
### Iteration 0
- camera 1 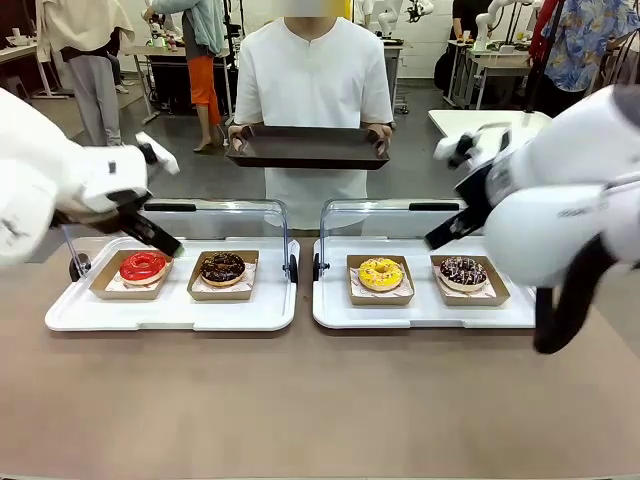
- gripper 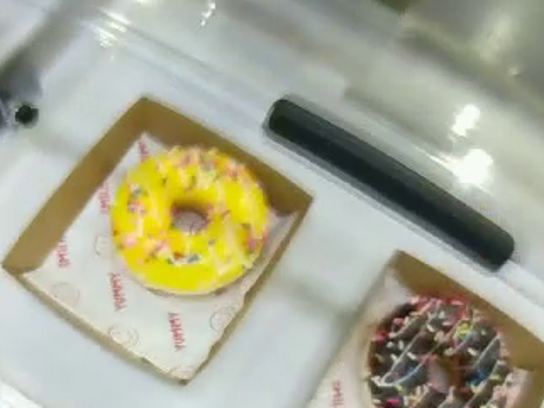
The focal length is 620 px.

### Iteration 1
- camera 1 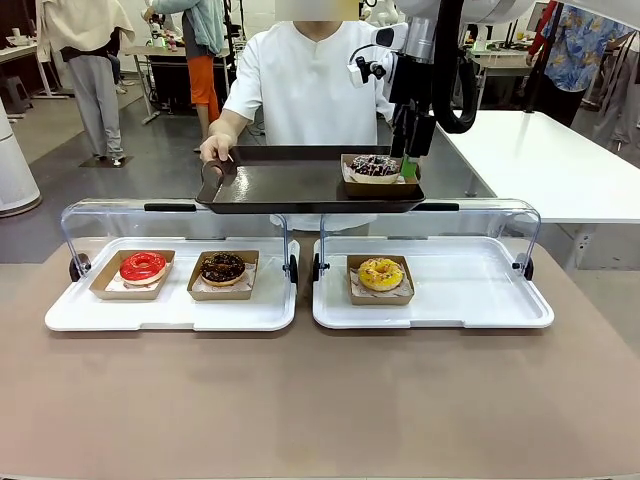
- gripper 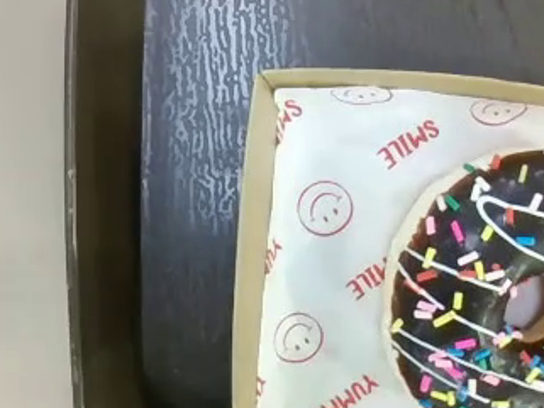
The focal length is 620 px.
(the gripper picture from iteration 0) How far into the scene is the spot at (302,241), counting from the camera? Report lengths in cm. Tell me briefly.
It's about 39.3 centimeters away.
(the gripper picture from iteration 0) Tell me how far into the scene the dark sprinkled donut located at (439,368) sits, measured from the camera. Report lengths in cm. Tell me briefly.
Around 33.5 centimeters.
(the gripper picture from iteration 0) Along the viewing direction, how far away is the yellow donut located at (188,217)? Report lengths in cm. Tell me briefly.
Approximately 37.6 centimeters.
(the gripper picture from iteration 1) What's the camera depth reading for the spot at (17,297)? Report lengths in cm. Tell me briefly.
I'd say 42.8 centimeters.
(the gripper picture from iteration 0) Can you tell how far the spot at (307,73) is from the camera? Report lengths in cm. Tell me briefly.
I'd say 22.0 centimeters.
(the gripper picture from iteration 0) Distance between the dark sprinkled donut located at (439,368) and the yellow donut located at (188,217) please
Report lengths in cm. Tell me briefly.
Roughly 17.5 centimeters.
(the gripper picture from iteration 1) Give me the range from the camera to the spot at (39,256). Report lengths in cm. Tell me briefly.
The spot at (39,256) sits about 42.4 centimeters away.
